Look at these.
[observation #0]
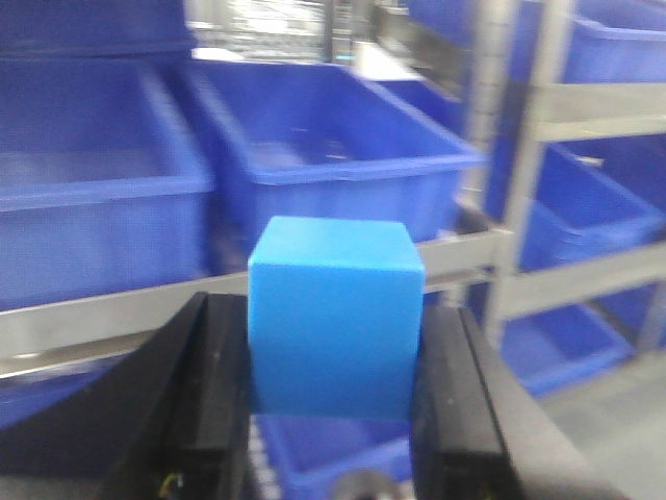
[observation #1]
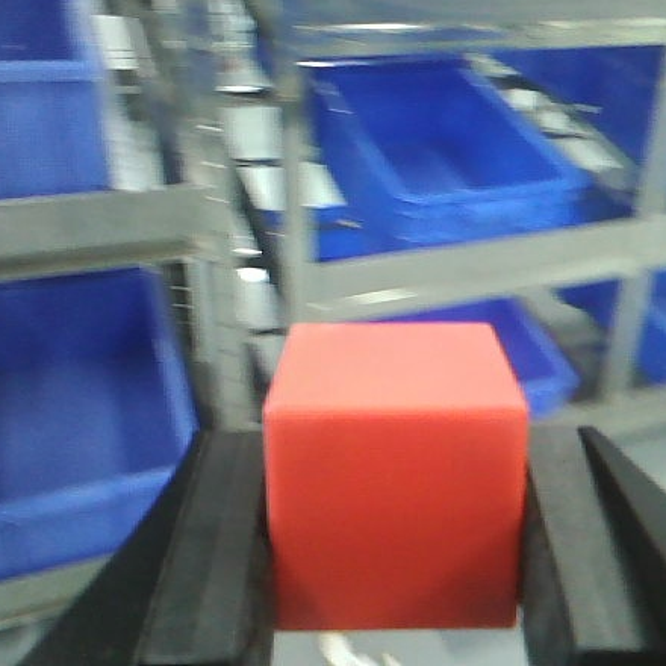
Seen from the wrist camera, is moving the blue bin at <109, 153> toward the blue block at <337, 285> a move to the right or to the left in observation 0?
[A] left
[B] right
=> B
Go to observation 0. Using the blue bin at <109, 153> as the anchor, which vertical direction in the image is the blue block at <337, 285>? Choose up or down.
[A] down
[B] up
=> A
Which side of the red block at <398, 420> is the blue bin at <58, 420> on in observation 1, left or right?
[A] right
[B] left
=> B
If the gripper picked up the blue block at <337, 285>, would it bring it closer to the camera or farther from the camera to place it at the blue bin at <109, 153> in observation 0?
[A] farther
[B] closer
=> A
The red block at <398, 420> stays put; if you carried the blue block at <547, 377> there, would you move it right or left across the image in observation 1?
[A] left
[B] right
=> A
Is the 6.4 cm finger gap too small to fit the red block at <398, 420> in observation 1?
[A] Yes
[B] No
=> B
